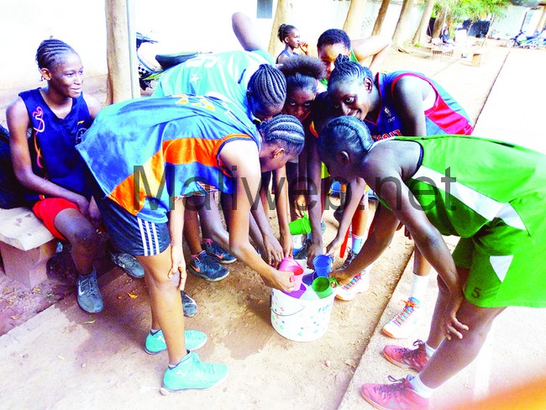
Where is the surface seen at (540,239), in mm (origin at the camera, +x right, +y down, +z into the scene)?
(901, 115, 1330)

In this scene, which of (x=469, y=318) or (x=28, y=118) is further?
(x=28, y=118)

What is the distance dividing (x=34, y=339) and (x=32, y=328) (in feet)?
0.30

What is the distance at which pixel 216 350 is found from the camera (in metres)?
2.15

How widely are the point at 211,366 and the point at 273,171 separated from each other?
1.21m

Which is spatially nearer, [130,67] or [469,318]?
[469,318]

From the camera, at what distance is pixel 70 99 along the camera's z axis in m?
2.27

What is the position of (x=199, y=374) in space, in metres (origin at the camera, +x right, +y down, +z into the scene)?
(-0.35, 0.81, 1.90)

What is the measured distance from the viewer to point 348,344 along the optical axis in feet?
7.39

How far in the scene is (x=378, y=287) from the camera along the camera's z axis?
8.93 ft

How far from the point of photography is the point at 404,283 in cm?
267

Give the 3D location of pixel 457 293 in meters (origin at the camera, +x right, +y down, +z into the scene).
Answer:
(0.73, 0.35, 1.56)

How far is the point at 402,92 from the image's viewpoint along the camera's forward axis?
6.34 ft

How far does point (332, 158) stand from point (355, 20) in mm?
7774

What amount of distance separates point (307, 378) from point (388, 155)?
4.06 ft

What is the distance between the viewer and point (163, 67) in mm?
6141

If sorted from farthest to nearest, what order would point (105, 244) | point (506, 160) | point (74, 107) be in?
point (105, 244), point (74, 107), point (506, 160)

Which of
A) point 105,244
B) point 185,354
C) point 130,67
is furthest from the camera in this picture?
point 130,67

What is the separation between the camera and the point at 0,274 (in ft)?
8.20

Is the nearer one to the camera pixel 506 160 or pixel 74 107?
pixel 506 160

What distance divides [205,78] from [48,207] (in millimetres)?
1142

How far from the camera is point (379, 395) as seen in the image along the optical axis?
185cm

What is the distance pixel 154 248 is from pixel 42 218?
1.03 m
